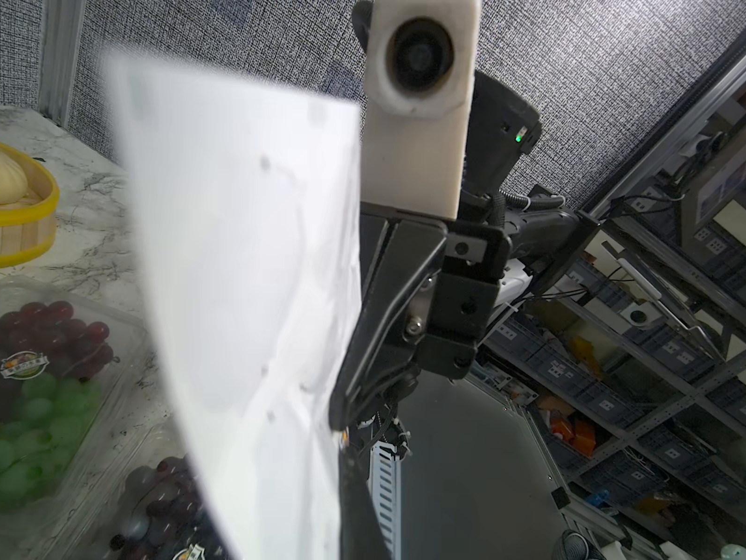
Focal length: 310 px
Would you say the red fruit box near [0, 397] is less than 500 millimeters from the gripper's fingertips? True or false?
true

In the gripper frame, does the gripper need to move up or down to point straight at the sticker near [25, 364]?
down

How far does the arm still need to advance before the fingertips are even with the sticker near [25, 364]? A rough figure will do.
11 centimeters

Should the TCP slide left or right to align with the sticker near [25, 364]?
left

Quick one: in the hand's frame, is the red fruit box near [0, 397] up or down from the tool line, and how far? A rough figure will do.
down 7 centimeters

